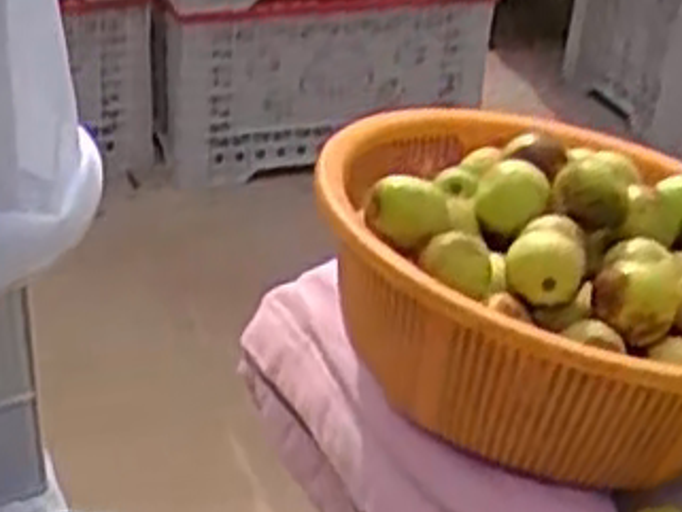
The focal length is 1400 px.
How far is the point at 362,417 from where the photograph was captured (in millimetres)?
700

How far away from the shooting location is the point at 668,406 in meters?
0.580

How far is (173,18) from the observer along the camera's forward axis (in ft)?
5.153

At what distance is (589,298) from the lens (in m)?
0.607

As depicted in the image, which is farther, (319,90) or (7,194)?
(319,90)

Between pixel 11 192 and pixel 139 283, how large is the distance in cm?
112.5

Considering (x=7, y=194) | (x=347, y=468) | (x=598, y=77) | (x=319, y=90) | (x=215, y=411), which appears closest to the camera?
(x=7, y=194)

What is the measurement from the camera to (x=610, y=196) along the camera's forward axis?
0.637 metres

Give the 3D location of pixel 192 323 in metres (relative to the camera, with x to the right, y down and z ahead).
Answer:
(-0.150, 0.069, 1.405)

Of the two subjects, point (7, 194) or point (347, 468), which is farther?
point (347, 468)

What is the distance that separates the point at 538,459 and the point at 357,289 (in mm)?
129

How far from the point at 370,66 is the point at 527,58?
414mm

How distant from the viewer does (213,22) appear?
1.561 meters

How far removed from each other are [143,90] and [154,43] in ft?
0.245

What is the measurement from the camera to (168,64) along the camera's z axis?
5.286ft

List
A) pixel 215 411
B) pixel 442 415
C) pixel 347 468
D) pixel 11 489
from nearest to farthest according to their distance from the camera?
pixel 11 489 < pixel 442 415 < pixel 347 468 < pixel 215 411

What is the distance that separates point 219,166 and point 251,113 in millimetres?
95

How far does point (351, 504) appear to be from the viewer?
717 millimetres

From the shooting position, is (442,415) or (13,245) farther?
(442,415)

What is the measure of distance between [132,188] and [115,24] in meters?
0.262

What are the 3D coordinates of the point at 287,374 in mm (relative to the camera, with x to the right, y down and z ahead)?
(-30, 67, 784)

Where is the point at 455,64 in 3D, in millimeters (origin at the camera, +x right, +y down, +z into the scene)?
(146, -244, 1802)

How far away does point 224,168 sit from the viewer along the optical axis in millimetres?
1722
